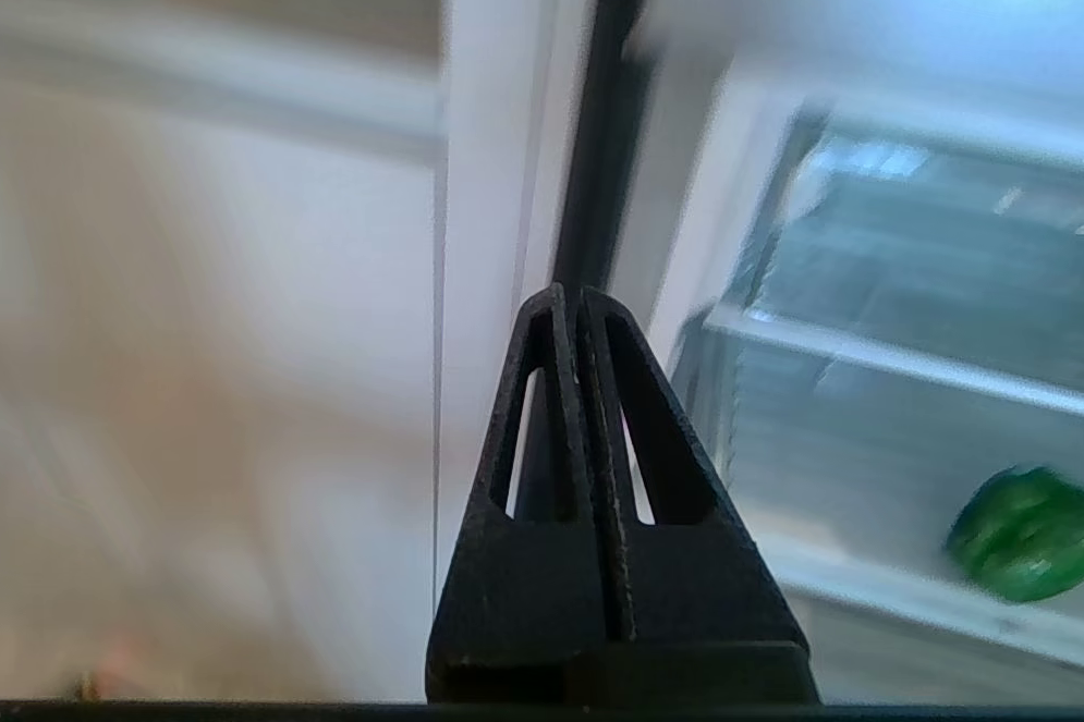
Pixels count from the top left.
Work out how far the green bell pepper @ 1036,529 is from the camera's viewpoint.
43.8 centimetres or so.
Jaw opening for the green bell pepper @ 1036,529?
It measures about 8.6 centimetres.
